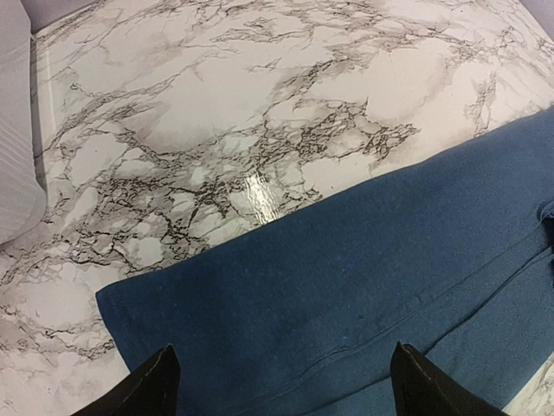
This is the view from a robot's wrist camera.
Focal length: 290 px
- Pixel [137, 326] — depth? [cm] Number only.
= 17.5
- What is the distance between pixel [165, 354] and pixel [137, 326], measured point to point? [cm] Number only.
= 11.4
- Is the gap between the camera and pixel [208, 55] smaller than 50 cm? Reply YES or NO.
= YES
